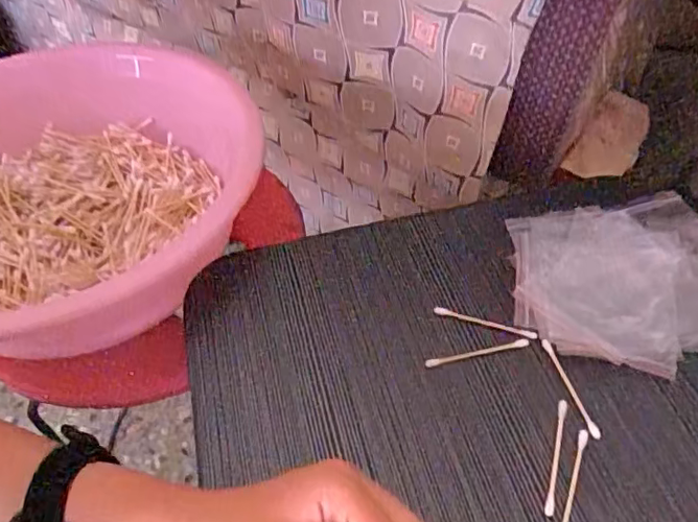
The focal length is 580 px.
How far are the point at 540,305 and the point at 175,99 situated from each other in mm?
407

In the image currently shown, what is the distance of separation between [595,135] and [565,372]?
13.27 inches

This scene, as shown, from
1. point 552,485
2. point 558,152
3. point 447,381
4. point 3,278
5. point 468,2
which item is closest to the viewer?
point 552,485

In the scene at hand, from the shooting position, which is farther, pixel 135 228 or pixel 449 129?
pixel 449 129

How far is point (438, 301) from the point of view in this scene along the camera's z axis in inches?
16.31

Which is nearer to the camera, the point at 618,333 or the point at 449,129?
the point at 618,333

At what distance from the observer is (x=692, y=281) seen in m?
0.416

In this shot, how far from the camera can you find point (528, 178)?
1.968 feet

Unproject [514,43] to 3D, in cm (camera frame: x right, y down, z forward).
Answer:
(14.4, -18.9, 50.7)

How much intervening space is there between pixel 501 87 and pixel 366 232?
20.3 centimetres

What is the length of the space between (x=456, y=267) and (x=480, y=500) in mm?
167

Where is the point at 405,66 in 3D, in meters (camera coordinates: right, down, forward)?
(0.056, -0.193, 0.578)

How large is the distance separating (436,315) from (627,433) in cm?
13.8

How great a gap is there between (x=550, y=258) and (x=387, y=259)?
0.119m

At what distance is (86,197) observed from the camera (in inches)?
20.93

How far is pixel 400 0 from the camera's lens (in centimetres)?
52.9

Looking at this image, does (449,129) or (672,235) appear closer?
(672,235)

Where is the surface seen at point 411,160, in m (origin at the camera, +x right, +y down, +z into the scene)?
(0.072, -0.117, 0.677)

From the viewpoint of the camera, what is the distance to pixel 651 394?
1.190 ft

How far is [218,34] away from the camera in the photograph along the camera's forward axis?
720mm

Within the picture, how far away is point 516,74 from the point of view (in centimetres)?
53.1

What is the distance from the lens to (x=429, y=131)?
61.4 cm

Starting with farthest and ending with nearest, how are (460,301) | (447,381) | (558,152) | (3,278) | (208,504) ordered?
(558,152), (3,278), (460,301), (447,381), (208,504)
